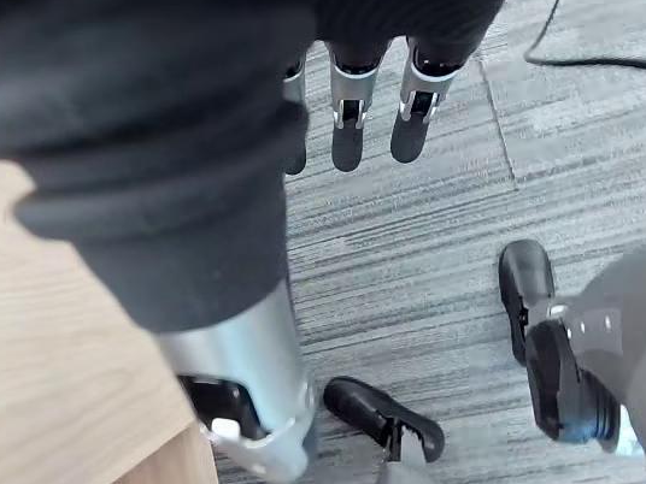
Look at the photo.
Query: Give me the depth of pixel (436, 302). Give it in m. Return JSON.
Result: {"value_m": 0.588}
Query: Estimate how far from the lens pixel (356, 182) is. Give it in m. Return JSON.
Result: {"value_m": 0.620}
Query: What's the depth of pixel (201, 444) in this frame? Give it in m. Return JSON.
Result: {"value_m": 0.600}
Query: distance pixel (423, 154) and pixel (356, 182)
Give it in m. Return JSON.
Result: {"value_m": 0.116}
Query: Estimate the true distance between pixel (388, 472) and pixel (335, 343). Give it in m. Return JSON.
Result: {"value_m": 0.222}
